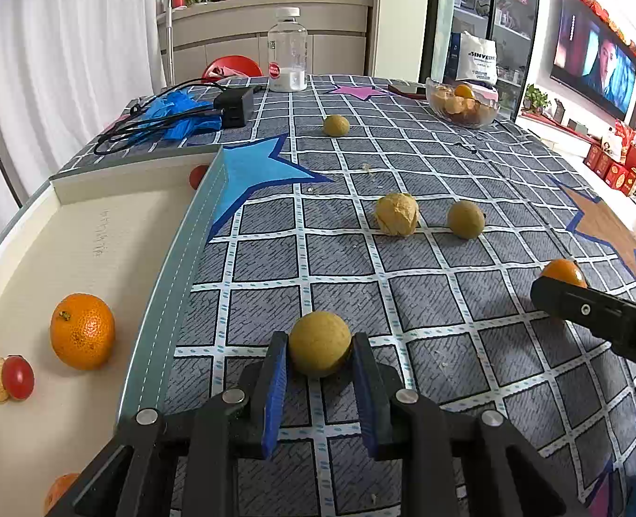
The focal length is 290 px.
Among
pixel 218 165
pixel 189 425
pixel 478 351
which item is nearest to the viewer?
pixel 189 425

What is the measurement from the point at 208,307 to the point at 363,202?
0.131m

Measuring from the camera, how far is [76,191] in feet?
0.678

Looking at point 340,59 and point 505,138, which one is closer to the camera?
point 505,138

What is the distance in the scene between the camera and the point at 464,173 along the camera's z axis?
0.252 meters

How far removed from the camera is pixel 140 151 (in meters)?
0.287

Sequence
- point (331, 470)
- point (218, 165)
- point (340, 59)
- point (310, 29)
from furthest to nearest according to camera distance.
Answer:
point (340, 59)
point (310, 29)
point (218, 165)
point (331, 470)

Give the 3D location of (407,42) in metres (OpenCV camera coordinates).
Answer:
(0.461, -1.132, 1.142)

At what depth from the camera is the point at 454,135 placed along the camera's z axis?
0.325 metres

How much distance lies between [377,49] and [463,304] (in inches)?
60.04

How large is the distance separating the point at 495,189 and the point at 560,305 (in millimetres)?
160

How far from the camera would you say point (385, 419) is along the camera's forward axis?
0.221 ft

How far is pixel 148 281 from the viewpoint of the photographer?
0.149 metres

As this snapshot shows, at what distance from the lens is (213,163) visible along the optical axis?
0.179 metres

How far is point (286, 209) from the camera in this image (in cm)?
19.7

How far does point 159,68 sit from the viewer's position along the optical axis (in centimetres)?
111.8

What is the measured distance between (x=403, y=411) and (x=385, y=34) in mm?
1610

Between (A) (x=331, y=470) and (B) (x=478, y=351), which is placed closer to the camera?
(A) (x=331, y=470)

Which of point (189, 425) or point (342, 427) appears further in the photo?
point (342, 427)

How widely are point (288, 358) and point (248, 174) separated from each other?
0.547 feet

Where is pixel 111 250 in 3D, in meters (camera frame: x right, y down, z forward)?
(-0.146, -0.007, 0.165)

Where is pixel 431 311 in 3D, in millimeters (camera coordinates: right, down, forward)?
(60, 27, 143)

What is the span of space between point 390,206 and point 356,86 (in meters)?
0.427
